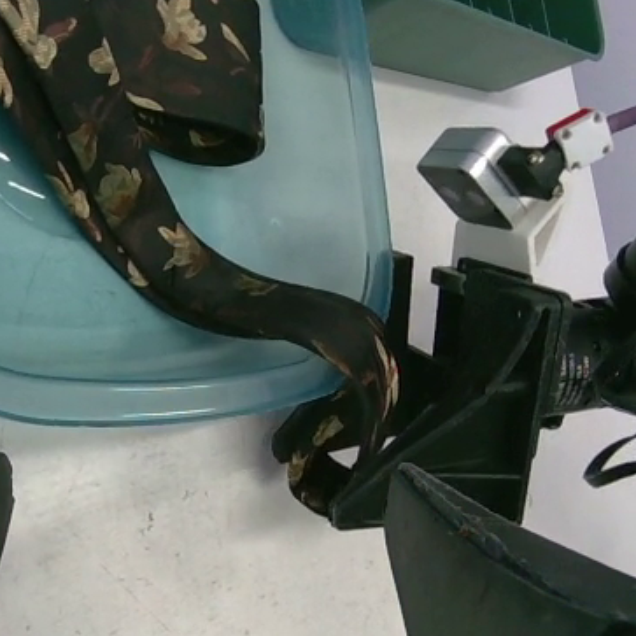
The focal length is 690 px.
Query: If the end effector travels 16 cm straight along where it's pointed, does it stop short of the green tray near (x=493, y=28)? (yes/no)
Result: yes
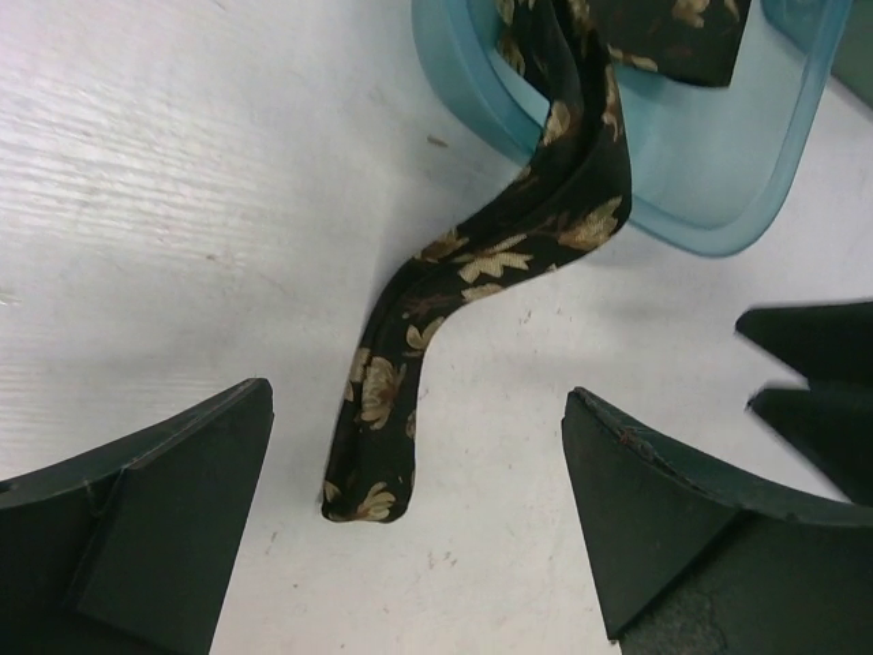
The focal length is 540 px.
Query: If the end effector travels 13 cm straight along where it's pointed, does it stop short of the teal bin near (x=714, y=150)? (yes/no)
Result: yes
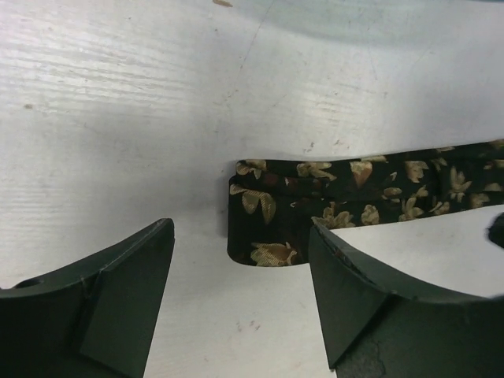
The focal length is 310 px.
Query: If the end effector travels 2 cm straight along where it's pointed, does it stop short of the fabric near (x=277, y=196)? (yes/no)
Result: yes
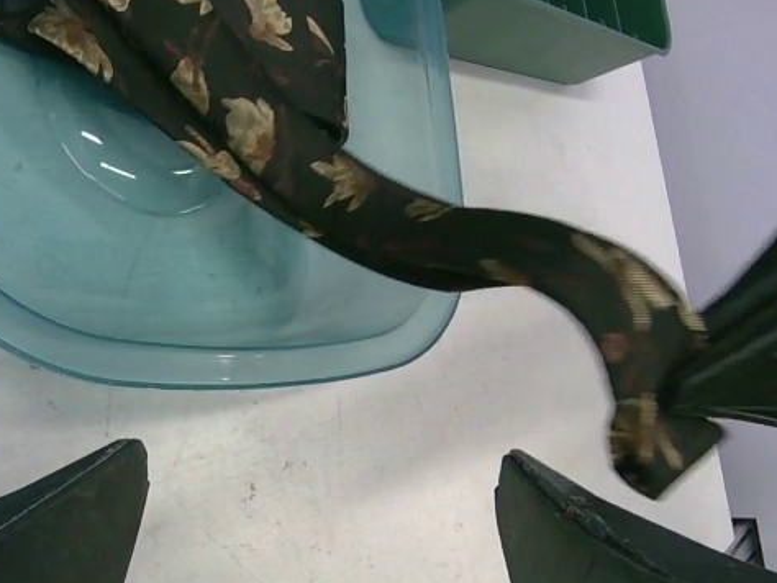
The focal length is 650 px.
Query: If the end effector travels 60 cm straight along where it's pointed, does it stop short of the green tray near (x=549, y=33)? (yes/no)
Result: no
